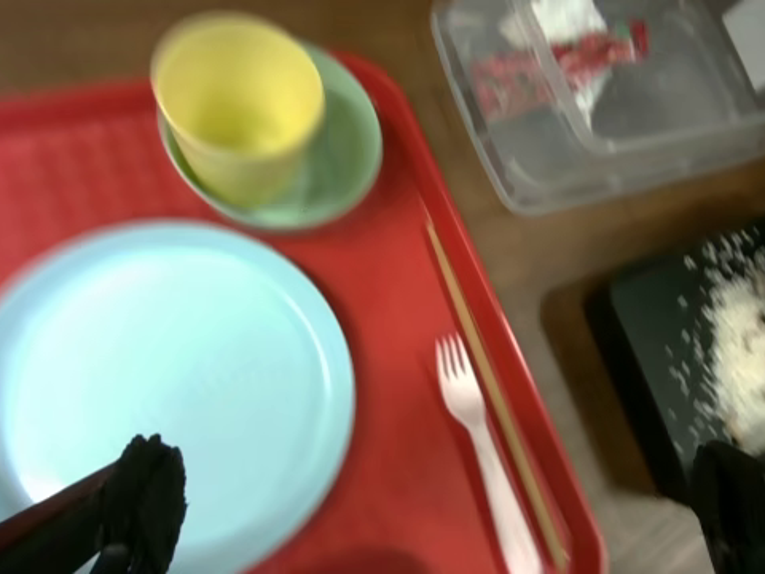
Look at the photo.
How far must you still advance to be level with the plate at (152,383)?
154 mm more.
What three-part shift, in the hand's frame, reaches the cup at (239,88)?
Head 107 mm to the left, 47 mm up and 224 mm forward.
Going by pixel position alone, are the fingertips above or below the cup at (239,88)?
The fingertips appear below the cup at (239,88) in the photo.
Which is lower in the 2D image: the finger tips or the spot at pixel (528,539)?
In the 2D image, the spot at pixel (528,539) appears lower than the finger tips.
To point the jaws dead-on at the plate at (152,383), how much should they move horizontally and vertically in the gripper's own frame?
In gripper coordinates, pointing the fingers straight at the plate at (152,383) calls for a shift of 154 mm to the left and 95 mm down.
